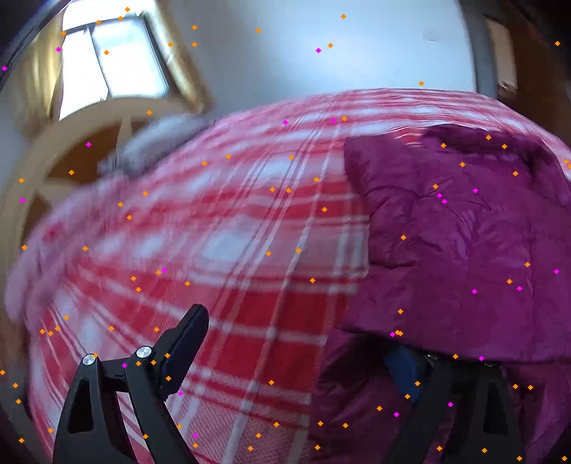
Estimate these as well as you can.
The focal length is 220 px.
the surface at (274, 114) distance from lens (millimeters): 788
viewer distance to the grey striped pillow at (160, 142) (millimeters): 812
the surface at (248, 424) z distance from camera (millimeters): 103
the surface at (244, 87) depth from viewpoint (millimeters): 1706
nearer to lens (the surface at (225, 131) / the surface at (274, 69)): surface at (225, 131)
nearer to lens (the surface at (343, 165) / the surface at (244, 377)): surface at (244, 377)
